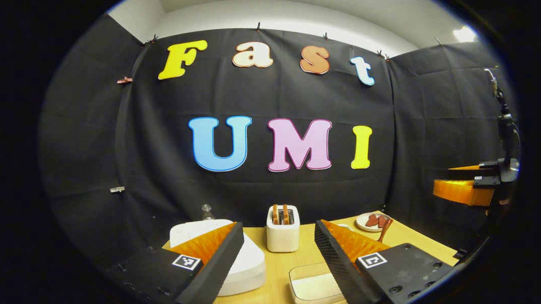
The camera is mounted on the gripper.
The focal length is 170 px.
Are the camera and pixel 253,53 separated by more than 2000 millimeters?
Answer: no
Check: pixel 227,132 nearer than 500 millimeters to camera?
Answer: no
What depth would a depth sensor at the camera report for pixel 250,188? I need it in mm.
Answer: 818 millimeters
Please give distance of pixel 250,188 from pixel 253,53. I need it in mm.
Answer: 857 millimeters
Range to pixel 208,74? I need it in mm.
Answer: 744 millimeters
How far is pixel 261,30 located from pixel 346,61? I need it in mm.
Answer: 609 millimeters
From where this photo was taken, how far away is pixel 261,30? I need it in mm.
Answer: 754 millimeters
